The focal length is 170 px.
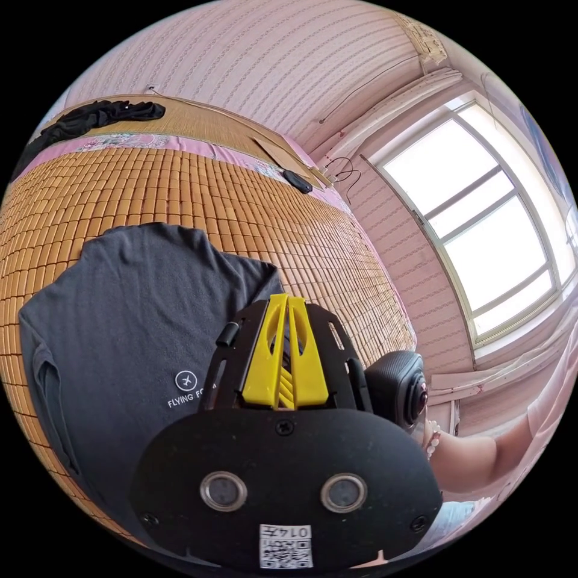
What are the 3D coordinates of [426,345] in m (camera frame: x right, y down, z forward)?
(1.480, 0.532, 1.454)

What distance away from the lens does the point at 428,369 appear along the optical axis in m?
1.437

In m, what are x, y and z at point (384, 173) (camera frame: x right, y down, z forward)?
(1.142, -1.500, 1.553)

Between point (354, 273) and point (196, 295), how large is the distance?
1.910 feet

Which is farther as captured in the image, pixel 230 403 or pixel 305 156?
pixel 305 156

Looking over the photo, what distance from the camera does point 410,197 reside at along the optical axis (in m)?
1.477

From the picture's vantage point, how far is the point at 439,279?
1.282 metres

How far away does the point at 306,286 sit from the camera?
422 millimetres

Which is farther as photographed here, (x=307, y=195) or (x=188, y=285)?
(x=307, y=195)

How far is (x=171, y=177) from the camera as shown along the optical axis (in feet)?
0.936

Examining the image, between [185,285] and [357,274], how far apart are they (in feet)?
2.038

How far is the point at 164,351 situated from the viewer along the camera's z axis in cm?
18.2

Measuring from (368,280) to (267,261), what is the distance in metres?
0.546

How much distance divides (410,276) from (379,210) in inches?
30.57

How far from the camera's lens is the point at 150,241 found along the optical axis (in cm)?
21.5

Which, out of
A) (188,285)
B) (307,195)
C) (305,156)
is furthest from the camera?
(305,156)

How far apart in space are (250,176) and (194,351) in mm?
581

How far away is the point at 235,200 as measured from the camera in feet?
1.292

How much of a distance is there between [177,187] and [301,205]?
0.478 meters

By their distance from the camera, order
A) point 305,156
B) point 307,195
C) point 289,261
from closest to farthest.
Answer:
point 289,261 < point 307,195 < point 305,156

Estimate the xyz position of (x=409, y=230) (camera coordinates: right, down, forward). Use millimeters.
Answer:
(1203, -670, 1401)

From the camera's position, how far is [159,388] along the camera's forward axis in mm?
156

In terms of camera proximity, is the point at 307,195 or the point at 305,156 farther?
the point at 305,156
